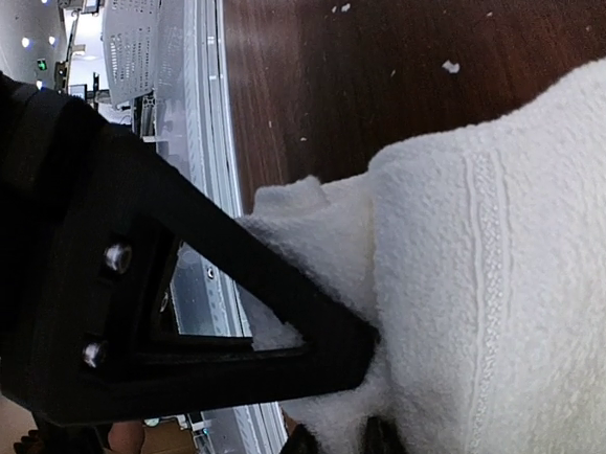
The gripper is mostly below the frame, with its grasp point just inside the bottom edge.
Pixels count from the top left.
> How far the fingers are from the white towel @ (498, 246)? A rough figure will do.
7 cm
